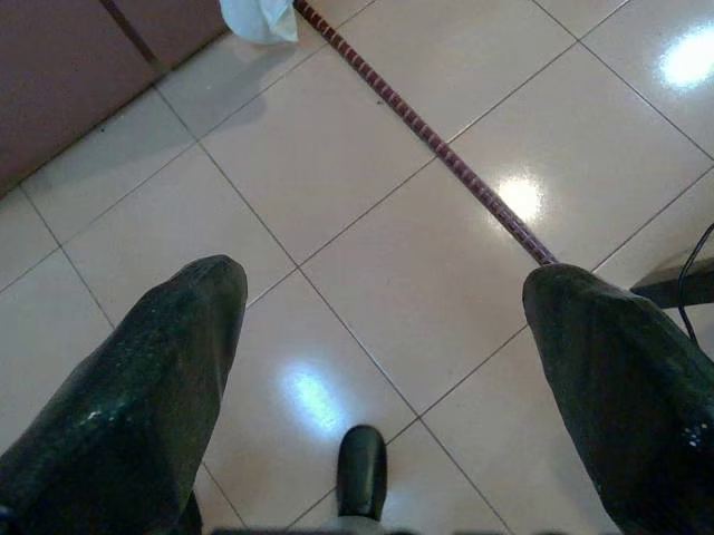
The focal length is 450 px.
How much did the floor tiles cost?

I can't tell the cost of the floor tiles from a photo.

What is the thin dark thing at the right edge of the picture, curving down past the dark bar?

It looks like a thin black cable.

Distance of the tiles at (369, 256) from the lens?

about 71.7 cm

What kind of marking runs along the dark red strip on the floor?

Repeating light marks across it

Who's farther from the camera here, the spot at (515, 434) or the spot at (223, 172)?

the spot at (223, 172)

